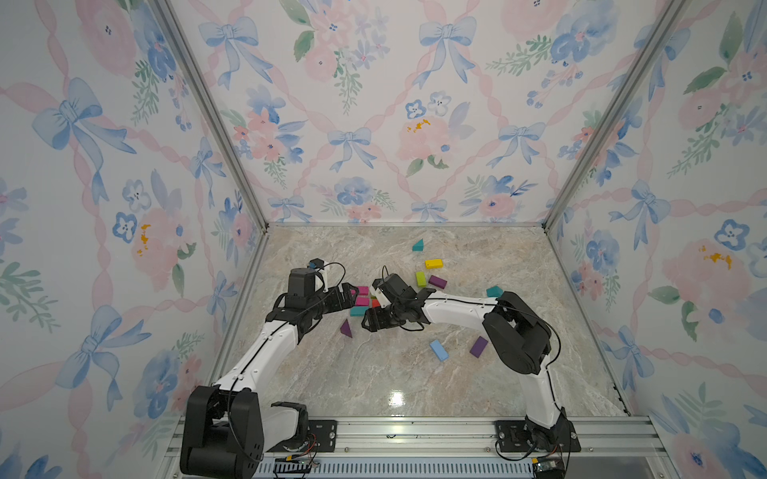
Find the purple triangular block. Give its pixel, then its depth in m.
(345, 328), 0.926 m
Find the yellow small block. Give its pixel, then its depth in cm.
(430, 264), 110.1 cm
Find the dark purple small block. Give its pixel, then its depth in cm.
(441, 283), 105.7 cm
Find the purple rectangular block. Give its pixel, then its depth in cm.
(478, 348), 90.4 cm
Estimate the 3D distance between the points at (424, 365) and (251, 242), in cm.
82.6
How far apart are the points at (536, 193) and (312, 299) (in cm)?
93.0
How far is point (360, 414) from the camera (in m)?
0.796
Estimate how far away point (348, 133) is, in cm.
97.4
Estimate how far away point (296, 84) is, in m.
0.858
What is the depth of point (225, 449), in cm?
41.1
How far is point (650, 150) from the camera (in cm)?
79.0
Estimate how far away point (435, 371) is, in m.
0.863
